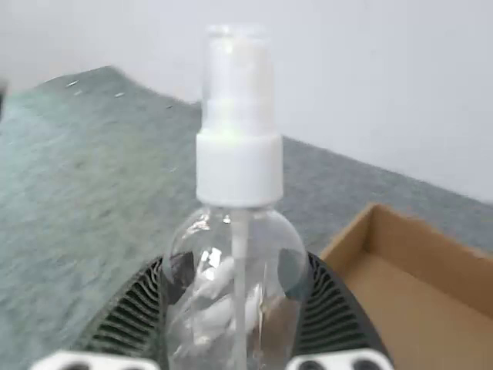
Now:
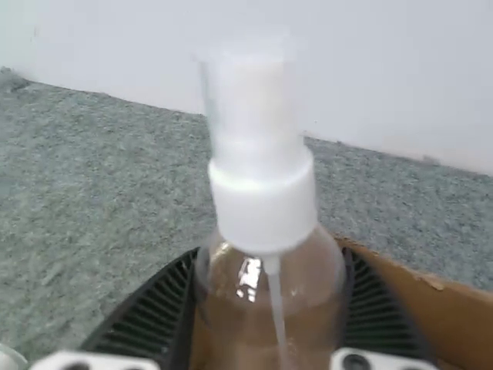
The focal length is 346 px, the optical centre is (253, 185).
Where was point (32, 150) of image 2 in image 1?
hidden
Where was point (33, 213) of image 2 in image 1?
hidden
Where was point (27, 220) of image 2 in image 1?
hidden
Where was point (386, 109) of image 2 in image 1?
[479, 155]
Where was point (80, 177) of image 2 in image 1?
hidden
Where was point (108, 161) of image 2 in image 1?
hidden
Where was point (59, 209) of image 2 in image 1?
hidden
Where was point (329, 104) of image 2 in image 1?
[433, 145]
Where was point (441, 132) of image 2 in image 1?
out of view
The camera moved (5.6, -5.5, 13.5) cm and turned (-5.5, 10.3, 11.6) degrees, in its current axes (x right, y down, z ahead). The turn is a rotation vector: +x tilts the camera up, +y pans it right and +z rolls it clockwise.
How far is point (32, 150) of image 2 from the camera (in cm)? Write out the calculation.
In image 1: hidden, so can't triangulate
Depth by eye ≈ 37.4 cm
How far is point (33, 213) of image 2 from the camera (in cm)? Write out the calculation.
In image 1: hidden, so can't triangulate
Depth by eye ≈ 30.6 cm
